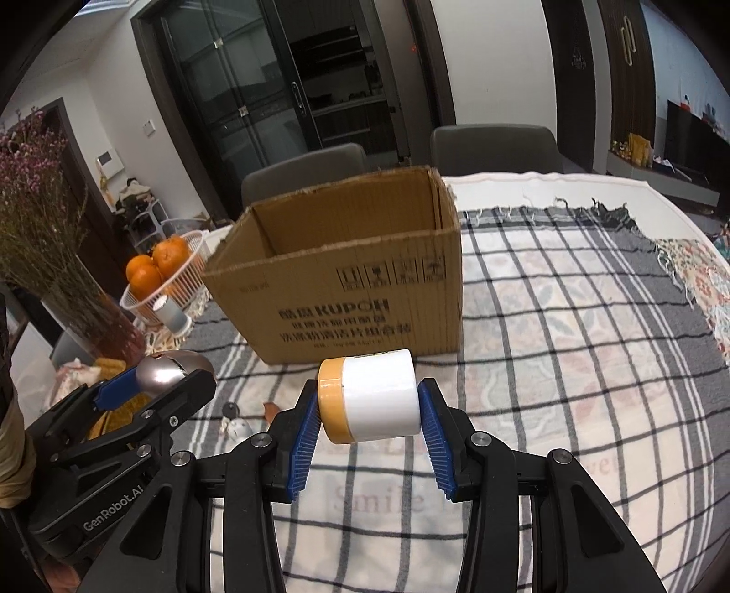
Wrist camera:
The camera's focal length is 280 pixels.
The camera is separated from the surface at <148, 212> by 128.3 centimetres.
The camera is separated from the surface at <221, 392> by 32.3 centimetres.
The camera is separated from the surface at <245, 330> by 27.8 centimetres.
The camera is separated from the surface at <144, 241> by 139.7 centimetres.
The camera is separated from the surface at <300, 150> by 138.3 centimetres.
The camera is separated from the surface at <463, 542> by 16.3 centimetres.
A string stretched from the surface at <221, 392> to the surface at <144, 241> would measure 180.2 centimetres.
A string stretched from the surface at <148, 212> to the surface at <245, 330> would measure 174.2 centimetres.
